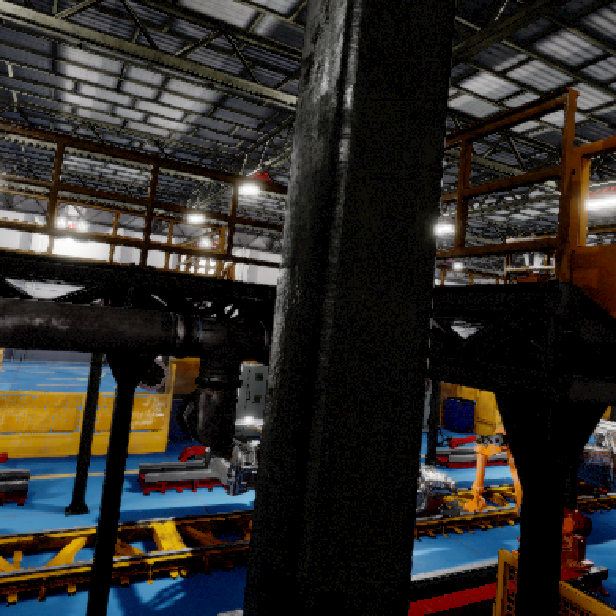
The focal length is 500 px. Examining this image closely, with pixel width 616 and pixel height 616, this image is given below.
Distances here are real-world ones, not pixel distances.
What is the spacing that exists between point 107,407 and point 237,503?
4.57m

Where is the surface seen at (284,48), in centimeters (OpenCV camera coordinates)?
(-47, -521, 978)

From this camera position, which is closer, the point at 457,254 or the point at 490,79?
the point at 457,254

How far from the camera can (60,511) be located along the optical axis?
940 cm

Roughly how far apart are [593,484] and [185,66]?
516 inches

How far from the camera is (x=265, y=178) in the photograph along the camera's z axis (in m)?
15.0

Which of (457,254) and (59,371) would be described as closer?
(457,254)

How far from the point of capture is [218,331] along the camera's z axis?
19.1ft

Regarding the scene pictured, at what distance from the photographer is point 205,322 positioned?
5805mm

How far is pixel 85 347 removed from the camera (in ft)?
17.3

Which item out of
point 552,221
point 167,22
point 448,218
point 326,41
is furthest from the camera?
point 552,221

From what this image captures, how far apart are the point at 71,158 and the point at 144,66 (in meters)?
10.3

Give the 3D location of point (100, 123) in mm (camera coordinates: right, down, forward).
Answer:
(-6328, -5667, 15359)

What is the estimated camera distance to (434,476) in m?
9.52

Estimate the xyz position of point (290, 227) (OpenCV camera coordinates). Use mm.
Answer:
(-61, -298, 1832)

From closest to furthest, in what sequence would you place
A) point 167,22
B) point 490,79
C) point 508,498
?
point 167,22
point 490,79
point 508,498

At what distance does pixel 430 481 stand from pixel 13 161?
20.6 meters

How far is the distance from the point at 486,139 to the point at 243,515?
438 inches

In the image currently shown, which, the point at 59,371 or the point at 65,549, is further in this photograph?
the point at 59,371

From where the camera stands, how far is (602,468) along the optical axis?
11.9m

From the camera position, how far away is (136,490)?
10684mm

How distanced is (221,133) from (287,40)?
592 centimetres

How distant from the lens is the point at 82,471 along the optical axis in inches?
369
